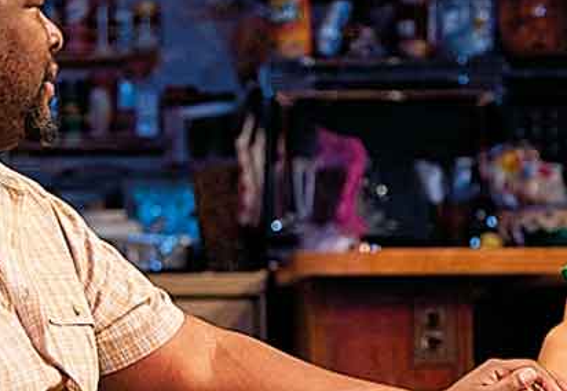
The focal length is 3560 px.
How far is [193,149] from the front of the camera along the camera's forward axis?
10.2 meters

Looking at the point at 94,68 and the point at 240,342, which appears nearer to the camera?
the point at 240,342

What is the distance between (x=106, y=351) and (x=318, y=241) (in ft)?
16.1

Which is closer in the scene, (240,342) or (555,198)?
(240,342)

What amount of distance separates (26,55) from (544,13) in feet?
18.1

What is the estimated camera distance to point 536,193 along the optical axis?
9.43m

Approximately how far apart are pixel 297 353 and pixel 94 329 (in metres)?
4.15

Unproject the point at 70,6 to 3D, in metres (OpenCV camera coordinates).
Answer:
(-0.61, -0.54, 10.17)

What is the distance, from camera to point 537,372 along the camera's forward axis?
4.07m

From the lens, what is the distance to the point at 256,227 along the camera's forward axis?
32.3 ft

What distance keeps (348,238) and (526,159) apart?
1.76 ft

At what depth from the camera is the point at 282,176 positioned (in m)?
9.67

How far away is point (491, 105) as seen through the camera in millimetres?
9763

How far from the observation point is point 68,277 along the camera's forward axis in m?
4.26

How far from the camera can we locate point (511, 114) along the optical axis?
9.83 metres

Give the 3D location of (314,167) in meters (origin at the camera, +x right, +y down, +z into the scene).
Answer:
(0.08, -0.08, 9.60)

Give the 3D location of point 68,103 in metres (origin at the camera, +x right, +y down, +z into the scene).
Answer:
(-0.61, -0.26, 10.14)

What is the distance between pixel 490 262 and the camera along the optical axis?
7.58 m

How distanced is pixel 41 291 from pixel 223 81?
6167 mm

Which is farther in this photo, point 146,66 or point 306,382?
point 146,66

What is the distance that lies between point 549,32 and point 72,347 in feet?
18.3
